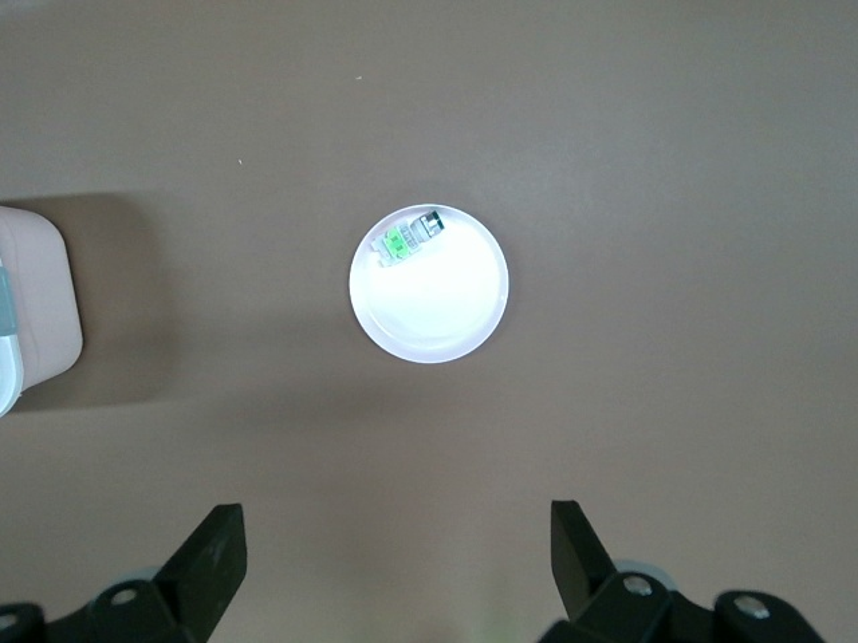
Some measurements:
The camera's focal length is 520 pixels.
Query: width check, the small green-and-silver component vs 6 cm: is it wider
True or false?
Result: false
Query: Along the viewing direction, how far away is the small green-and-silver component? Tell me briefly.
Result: About 58.2 cm.
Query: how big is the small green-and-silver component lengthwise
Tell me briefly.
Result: 7.9 cm, roughly.
